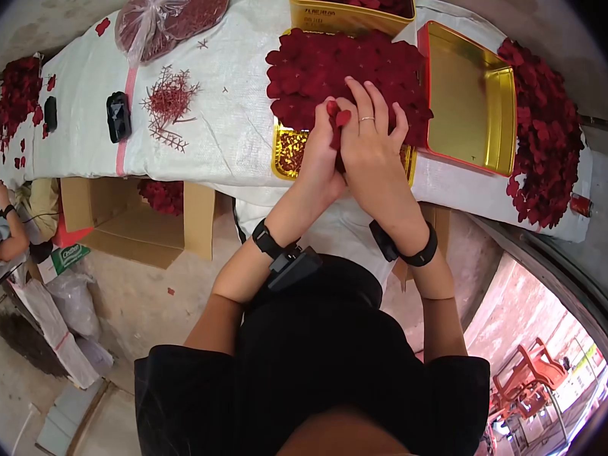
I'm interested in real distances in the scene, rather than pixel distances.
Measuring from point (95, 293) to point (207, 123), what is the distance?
1.766m

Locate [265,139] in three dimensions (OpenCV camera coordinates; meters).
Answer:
(-0.064, -0.150, 0.373)

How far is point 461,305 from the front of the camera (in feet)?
4.250

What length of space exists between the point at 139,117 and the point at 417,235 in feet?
1.724

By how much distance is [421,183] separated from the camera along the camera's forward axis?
395 millimetres

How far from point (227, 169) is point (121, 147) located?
0.261 m

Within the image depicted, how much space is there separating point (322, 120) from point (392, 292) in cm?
115.2

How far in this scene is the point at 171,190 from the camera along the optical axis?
2.872 ft

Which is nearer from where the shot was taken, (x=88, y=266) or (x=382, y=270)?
(x=382, y=270)

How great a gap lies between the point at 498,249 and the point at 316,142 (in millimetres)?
1485

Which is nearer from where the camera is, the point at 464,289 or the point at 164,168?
the point at 164,168

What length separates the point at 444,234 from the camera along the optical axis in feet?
2.293

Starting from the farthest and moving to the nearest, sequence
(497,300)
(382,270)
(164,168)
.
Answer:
(497,300) → (382,270) → (164,168)

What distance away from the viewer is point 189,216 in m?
0.632

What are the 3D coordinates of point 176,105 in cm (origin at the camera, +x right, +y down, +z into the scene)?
(-22.8, -22.5, 33.8)

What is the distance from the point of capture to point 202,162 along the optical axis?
377 mm

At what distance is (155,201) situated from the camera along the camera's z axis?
33.98 inches

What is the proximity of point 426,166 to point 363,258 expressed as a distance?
0.697 feet

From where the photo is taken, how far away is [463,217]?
1.041m

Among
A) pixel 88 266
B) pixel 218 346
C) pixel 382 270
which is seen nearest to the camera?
pixel 218 346

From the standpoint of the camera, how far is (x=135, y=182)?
0.896m

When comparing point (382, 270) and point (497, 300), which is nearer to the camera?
point (382, 270)

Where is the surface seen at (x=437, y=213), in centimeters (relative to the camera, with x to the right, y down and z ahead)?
(46.0, -5.1, 71.4)
